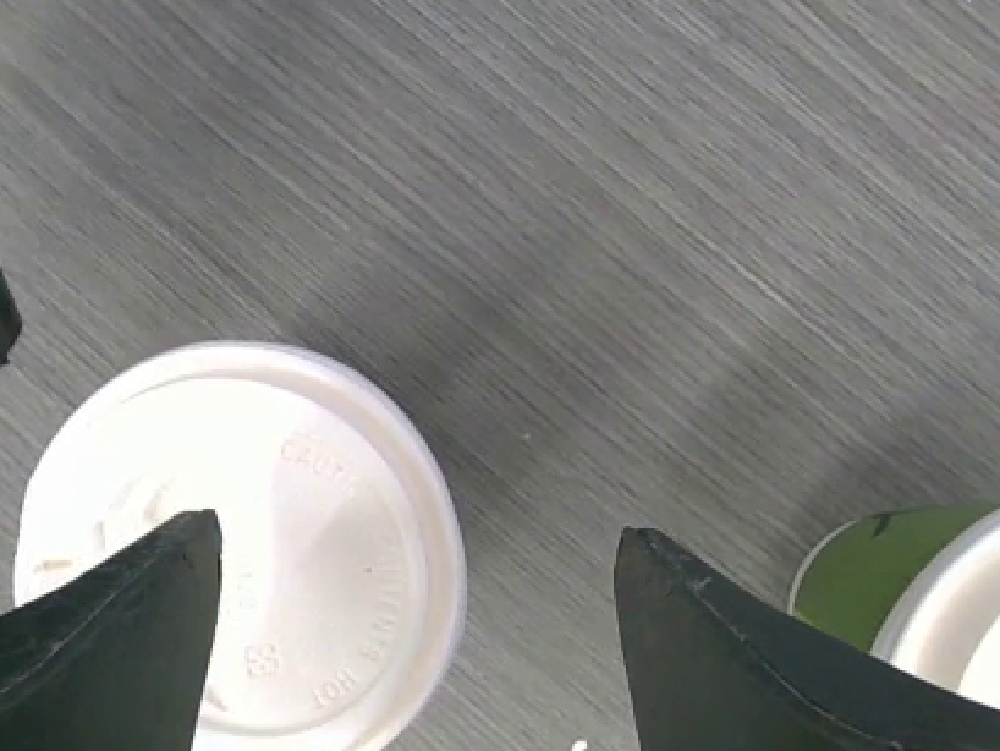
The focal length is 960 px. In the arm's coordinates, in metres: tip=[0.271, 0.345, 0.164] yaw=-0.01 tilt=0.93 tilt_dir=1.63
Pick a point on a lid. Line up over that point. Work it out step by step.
Lid: pixel (343, 558)
Spot straight below the gripper: (428, 540)
Gap right in the picture ≈ -0.016 m
Gap up in the picture ≈ -0.004 m
Picture right, in the arm's axes = (cos(yaw), sin(yaw)) = (cos(-0.01), sin(-0.01)) = (1.000, -0.010)
Picture up, in the arm's axes = (-sin(yaw), cos(yaw)) = (0.010, 1.000)
Move = gap right × picture right + gap up × picture up = -0.016 × (1.000, -0.010) + (-0.004) × (0.010, 1.000) = (-0.016, -0.004) m
Target = tip + move = (0.271, 0.345) + (-0.016, -0.004) = (0.255, 0.341) m
Distance to move = √((-0.016)² + (-0.004)²) = 0.016 m
Lined up already (within 0.02 m)? 0.016 < 0.02, so yes
